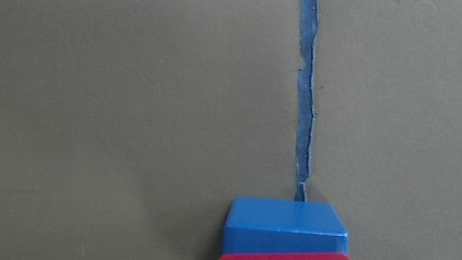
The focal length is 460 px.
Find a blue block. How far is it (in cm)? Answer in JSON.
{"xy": [261, 225], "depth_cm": 18.8}
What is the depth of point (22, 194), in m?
0.234
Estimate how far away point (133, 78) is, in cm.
23.5
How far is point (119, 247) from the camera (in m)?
0.233
